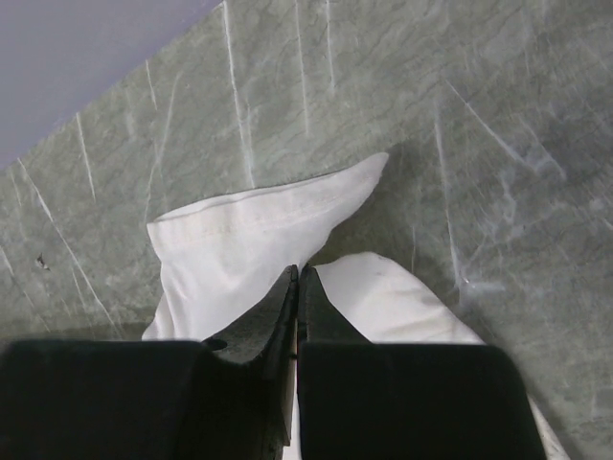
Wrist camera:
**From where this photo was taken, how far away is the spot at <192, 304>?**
27.1 centimetres

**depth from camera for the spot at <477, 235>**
18.7 centimetres

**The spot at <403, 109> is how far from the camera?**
18.6 centimetres

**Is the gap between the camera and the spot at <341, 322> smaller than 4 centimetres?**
nope

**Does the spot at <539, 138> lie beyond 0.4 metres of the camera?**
nope

